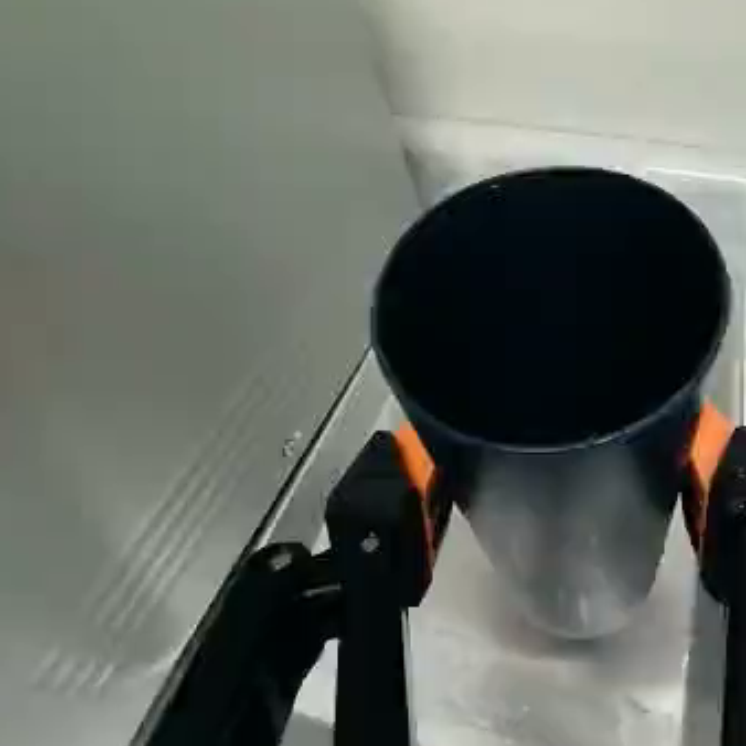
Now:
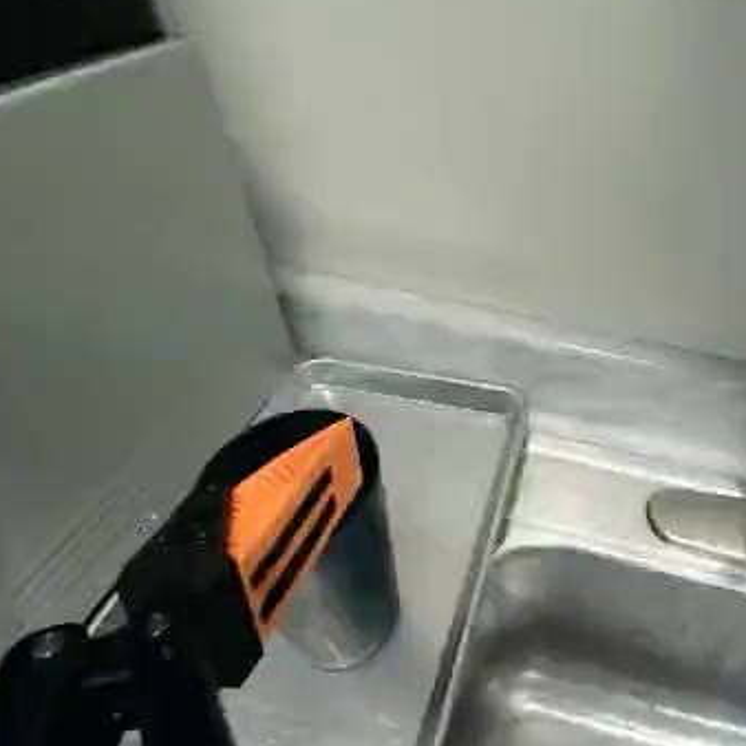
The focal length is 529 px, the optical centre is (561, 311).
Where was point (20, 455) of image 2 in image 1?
[95, 366]
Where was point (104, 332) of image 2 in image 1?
[184, 177]
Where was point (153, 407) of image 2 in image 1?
[273, 293]
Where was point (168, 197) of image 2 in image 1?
out of view
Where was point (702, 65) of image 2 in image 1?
out of view
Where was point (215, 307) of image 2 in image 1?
[330, 154]
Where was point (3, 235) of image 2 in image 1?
out of view
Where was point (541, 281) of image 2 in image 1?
out of view
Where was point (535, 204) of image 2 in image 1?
out of view
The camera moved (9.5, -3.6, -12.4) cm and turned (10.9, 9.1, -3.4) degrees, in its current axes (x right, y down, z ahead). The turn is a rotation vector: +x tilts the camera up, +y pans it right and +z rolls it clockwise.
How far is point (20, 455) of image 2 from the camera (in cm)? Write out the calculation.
Match in image 1: (95, 366)
Lens distortion: too large to triangulate
Estimated depth ≈ 27.0 cm
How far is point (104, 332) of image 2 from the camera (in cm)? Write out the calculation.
Match in image 1: (184, 177)
Lens distortion: small
Without the rotation = (184, 177) rotated by (-10.9, -9.1, 3.4) degrees = (65, 243)
Disparity in y = 243 − 332 = -89 px
Pixels from centre = 243 − 311 = -68 px
Depth = (focal length × move down − pixels from centre × move ahead) / disparity = (529 × (-3.6) − (-68) × (-12.4)) / (-89) = (-1904.4 − 843.2) / (-89) = -2747.6 / (-89) = 30.9 cm
